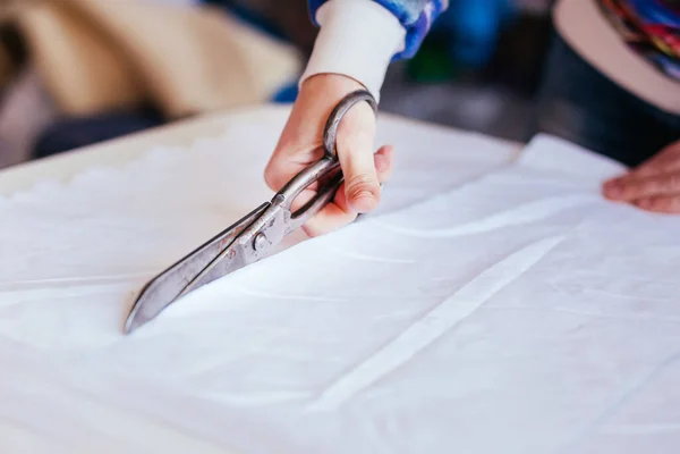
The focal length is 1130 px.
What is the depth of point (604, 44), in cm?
111.4
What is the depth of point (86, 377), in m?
0.673
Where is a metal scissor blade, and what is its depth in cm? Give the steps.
Position in the image: (186, 274)
Endpoints: (124, 327), (269, 203)
Apparent size = √((269 − 124)² + (327 − 203)²) = 191 px
True size ≈ 12.0 cm
Depth = focal length × true size / apparent size = 1130 × 12.0 / 191 = 71.0 cm
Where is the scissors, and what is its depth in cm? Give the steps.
Position in the image: (251, 228)
Endpoints: (126, 333), (375, 110)
Apparent size = √((375 − 126)² + (333 − 110)²) = 334 px
True size ≈ 22.3 cm
Depth = focal length × true size / apparent size = 1130 × 22.3 / 334 = 75.4 cm
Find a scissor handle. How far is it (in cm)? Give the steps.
Position in the image: (321, 167)
Endpoints: (288, 230), (360, 90)
Apparent size = √((360 − 288)² + (230 − 90)²) = 157 px
True size ≈ 11.6 cm
Depth = focal length × true size / apparent size = 1130 × 11.6 / 157 = 83.5 cm
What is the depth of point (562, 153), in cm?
105.2
